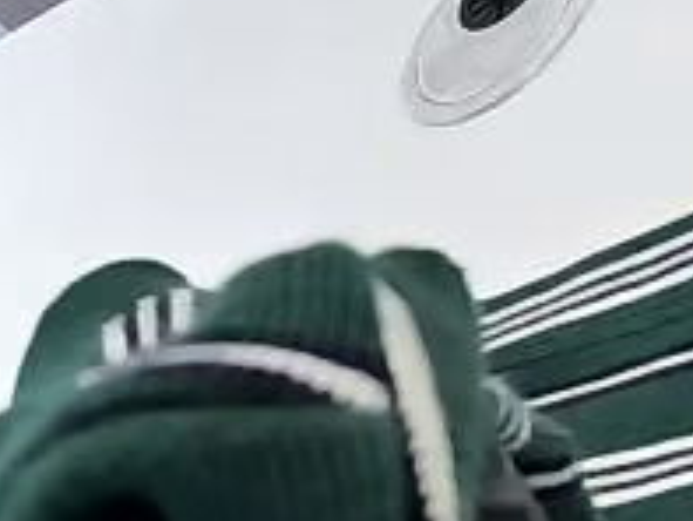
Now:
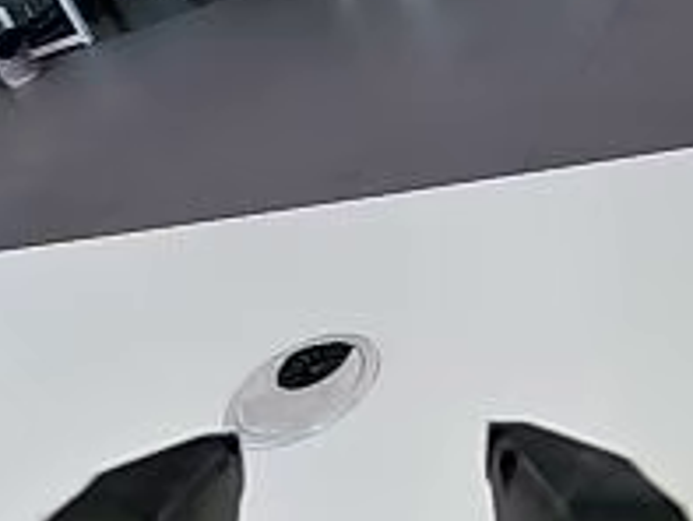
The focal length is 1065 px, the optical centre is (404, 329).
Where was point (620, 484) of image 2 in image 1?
on the gripper
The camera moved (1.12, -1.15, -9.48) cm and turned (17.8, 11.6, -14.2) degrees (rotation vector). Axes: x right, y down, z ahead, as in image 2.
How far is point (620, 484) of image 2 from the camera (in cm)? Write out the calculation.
Same point in image 1: it moves with the camera, so can't triangulate
Depth by eye ≈ 8.1 cm
